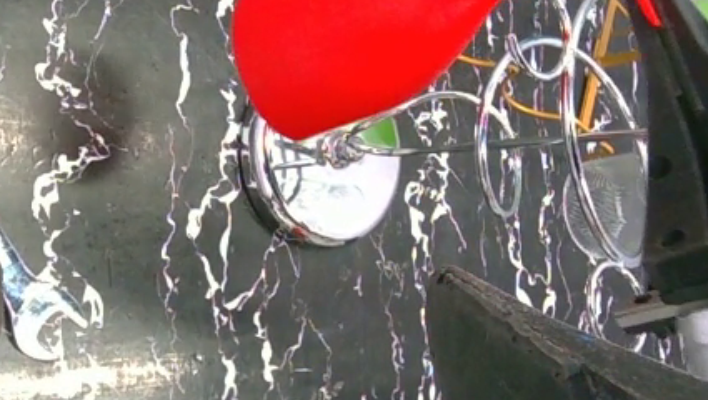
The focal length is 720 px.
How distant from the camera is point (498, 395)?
118 millimetres

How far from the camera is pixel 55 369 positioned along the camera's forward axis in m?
0.41

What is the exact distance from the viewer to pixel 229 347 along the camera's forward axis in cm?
49.8

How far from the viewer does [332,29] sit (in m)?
0.32

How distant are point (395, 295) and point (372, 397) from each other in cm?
8.4

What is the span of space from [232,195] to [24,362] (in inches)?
7.12

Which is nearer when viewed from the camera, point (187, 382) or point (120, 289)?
point (120, 289)

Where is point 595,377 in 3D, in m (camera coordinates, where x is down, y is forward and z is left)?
(0.021, 0.093, -0.028)

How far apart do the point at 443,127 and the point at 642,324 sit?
0.42m

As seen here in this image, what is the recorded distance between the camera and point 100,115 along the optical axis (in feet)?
1.43

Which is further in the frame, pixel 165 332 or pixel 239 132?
pixel 239 132

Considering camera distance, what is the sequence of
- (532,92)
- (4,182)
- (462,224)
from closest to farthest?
(4,182)
(462,224)
(532,92)

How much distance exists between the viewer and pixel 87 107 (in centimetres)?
43.0

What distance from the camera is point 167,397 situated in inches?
18.25

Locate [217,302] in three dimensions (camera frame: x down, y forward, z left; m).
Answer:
(0.071, 0.493, 0.095)

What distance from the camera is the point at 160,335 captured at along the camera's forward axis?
1.513 feet

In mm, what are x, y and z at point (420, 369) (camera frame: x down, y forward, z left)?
(144, 633, -53)

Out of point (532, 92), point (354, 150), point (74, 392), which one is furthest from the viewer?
point (532, 92)

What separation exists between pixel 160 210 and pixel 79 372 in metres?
0.12

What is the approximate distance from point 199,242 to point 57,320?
11.1 centimetres

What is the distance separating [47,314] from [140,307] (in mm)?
63

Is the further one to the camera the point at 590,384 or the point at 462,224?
the point at 462,224

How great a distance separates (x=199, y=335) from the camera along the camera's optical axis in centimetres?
48.2
